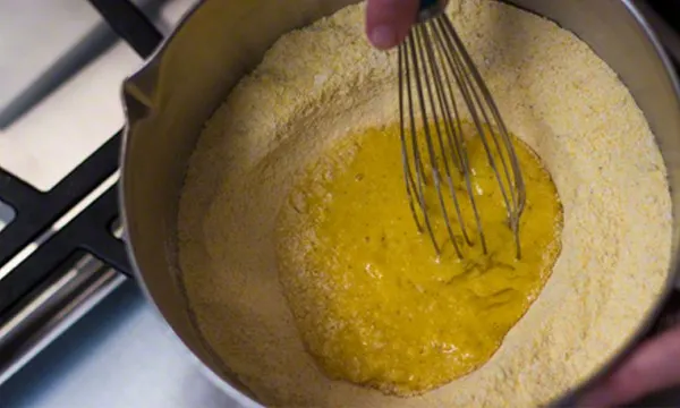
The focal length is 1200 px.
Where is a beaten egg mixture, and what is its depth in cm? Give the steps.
Pixel: (400, 269)
Edge pixels: (282, 278), (557, 253)
Size in pixels = sqrt((557 - 282)^2 + (278 - 253)^2) = 276 px
True size: about 13.7 cm
Distance = focal length * true size / size in pixels = 1200 * 13.7 / 276 = 59.6 cm
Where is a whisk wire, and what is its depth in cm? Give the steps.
Pixel: (444, 130)
Edge pixels: (424, 24), (485, 253)
Size in pixels = sqrt((485 - 424)^2 + (253 - 24)^2) = 237 px
True size: about 11.8 cm
Distance = focal length * true size / size in pixels = 1200 * 11.8 / 237 = 59.7 cm
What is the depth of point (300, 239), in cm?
61.4
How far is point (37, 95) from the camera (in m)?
0.64
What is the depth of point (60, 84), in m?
0.64
